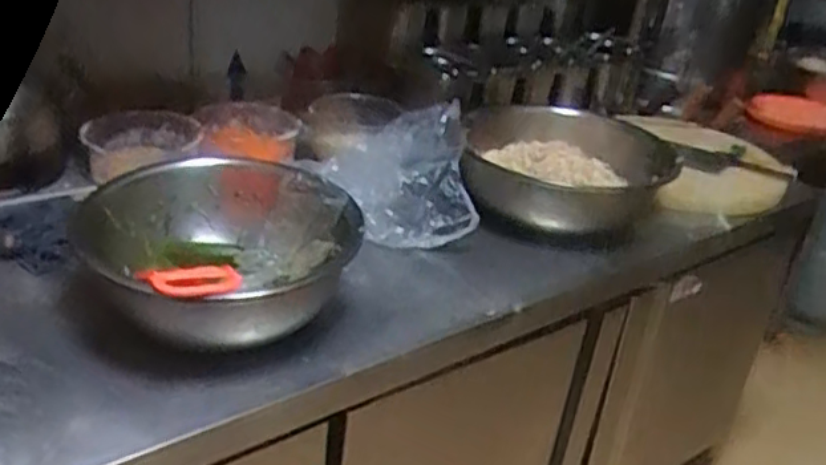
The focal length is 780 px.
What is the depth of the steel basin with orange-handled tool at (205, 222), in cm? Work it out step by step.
Edges: (68, 233), (363, 233)
Real size across the view ≈ 36.7 cm
Size in the image = 363 - 68 = 295 px
Depth = focal length × real size / size in the image = 780 × 36.7 / 295 = 97.0 cm
